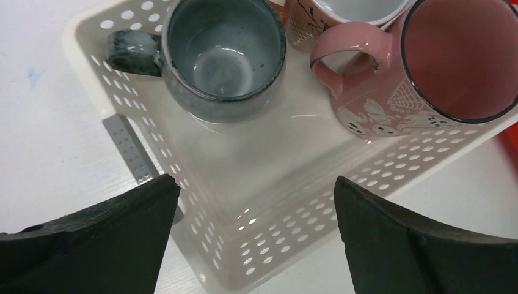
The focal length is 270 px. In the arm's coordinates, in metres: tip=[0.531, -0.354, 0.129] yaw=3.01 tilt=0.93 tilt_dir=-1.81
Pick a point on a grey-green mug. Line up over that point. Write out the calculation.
Grey-green mug: pixel (223, 54)
Where the gripper would land: (243, 171)
Offset right in the picture ≈ -0.019 m
Offset up in the picture ≈ 0.108 m
Picture right, in the arm's axes = (cos(yaw), sin(yaw)) = (cos(3.01), sin(3.01)) = (-0.991, 0.131)
Picture up, in the arm's axes = (-sin(yaw), cos(yaw)) = (-0.131, -0.991)
Move = offset right · picture right + offset up · picture up = -0.019 · (-0.991, 0.131) + 0.108 · (-0.131, -0.991) = (0.005, -0.110) m
Target = tip + move = (0.531, -0.354) + (0.005, -0.110) = (0.536, -0.464) m
Distance to move = √(0.005² + (-0.110)²) = 0.110 m
Lined up already (within 0.02 m)? 0.110 ≥ 0.02, so no
